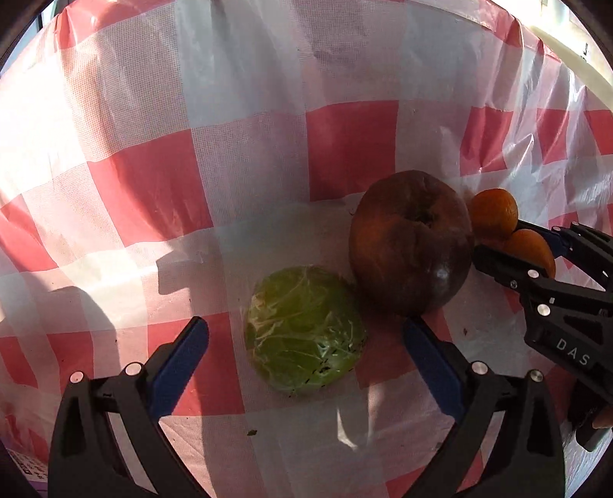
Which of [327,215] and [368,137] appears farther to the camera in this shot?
[327,215]

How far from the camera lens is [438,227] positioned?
8.0 cm

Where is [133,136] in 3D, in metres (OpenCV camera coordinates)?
(-0.069, -0.046, 0.069)

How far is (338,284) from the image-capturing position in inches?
4.00

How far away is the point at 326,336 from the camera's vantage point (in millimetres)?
87

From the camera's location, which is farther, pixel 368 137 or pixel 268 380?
pixel 368 137

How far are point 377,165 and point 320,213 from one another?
0.140 feet

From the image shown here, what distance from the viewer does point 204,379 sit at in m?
0.102

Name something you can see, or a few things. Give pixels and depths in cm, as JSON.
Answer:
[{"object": "red-and-white checked plastic cloth", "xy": [269, 160], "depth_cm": 10.4}, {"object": "green wrapped cabbage", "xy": [305, 330], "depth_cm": 8.6}, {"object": "dark brown-red round fruit", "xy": [410, 242], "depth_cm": 8.0}]

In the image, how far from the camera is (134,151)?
7.4 centimetres

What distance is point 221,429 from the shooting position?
8.8 cm

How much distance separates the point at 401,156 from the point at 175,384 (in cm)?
15.8

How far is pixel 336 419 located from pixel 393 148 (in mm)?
144

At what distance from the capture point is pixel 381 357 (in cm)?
10.6

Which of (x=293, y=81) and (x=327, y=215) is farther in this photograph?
(x=327, y=215)

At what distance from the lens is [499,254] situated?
103 mm

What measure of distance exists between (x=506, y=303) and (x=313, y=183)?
0.145 meters

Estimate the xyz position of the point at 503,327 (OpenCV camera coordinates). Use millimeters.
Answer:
(123, 48, 105)
